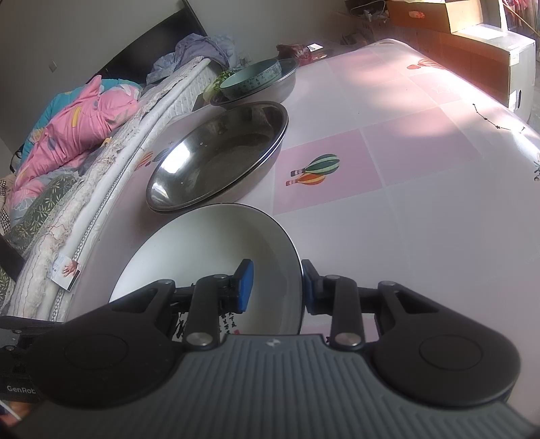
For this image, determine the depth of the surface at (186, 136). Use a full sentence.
The surface at (186, 136) appears at a camera distance of 0.358 meters.
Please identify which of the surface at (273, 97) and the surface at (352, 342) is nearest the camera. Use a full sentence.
Out of the surface at (273, 97) and the surface at (352, 342), closest to the camera is the surface at (352, 342).
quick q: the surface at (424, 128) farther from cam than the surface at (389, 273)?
Yes
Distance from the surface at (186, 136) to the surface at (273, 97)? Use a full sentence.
Taking depth into account, the surface at (273, 97) and the surface at (186, 136) are 0.146 meters apart.
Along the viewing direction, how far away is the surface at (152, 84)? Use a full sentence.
The surface at (152, 84) is at a depth of 1.258 meters.
